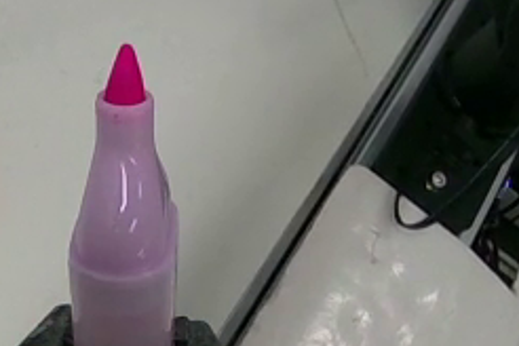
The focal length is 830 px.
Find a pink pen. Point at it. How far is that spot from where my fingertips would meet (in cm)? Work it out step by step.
Where the fingertips would meet: at (128, 330), depth ≈ 14.9 cm
Pink pen: at (123, 252), depth ≈ 10.6 cm
Ahead = object depth − fingertip depth = 10.6 − 14.9 = -4.3 cm
Right of the fingertips ≈ 0.1 cm
Down from the fingertips ≈ -1.5 cm
Total distance = √(ahead² + right² + down²) = √((-4.3)² + 0.1² + (-1.5)²) = 4.6 cm
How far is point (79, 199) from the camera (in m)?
0.45
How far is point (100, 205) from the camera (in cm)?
10.6
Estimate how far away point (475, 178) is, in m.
0.51
